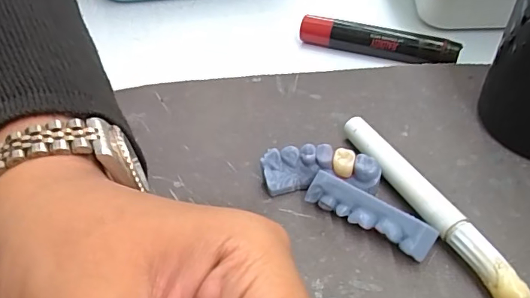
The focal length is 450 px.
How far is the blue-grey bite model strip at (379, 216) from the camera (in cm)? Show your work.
Edges: (311, 182), (432, 248)
Physical span parallel to the image plane ≈ 5.4 cm
Span in the image = √((432 − 311)² + (248 − 182)²) = 138 px
Distance from the camera = focal length × physical span / span in the image = 450 × 5.4 / 138 = 17.6 cm
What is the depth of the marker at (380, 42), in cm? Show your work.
Edges: (300, 28), (459, 56)
Physical span parallel to the image plane ≈ 9.1 cm
Span in the image = √((459 − 300)² + (56 − 28)²) = 161 px
Distance from the camera = focal length × physical span / span in the image = 450 × 9.1 / 161 = 25.4 cm
